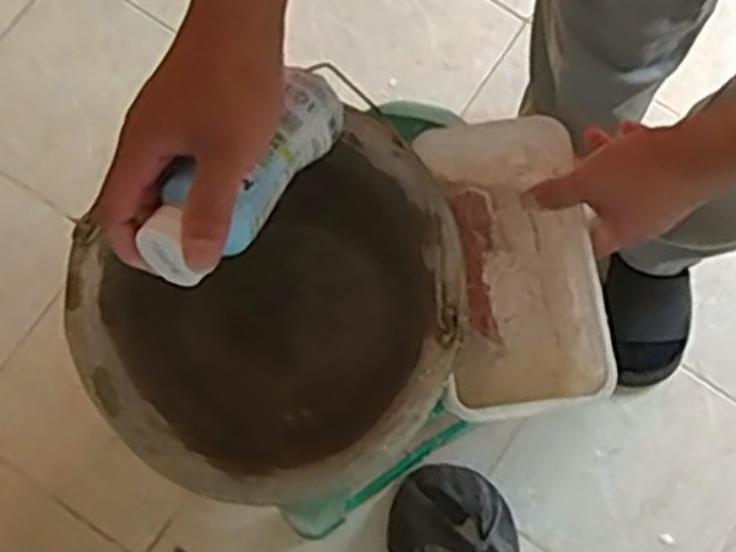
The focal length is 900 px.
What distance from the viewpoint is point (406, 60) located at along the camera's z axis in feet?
4.65

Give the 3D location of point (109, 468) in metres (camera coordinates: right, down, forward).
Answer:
(-0.335, 0.250, 1.171)

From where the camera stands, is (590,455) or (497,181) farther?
(590,455)

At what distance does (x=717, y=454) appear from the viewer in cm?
117.6

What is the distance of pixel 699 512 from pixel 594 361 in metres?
0.67

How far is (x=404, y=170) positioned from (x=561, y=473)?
2.323 feet

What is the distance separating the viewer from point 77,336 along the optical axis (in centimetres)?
56.3

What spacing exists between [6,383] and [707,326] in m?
0.94

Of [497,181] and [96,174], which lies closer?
[497,181]

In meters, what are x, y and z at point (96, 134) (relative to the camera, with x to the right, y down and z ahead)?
(-0.381, -0.199, 1.268)

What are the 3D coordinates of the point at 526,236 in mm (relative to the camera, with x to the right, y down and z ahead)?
(124, -31, 698)

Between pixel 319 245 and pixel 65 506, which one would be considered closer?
pixel 319 245

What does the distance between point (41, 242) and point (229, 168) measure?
0.87m

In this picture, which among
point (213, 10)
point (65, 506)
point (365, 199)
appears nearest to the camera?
point (213, 10)

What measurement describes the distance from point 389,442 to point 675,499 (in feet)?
2.45

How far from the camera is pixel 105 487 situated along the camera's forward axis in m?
1.17

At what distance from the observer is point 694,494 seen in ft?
3.82

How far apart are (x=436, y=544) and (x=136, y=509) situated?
0.40 meters

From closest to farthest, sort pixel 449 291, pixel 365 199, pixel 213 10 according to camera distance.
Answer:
pixel 213 10 → pixel 449 291 → pixel 365 199

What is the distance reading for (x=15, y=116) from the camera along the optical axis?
1.31 m

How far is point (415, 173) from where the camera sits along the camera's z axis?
1.911ft

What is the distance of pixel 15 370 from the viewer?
1.22 m

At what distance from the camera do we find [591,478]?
45.99 inches
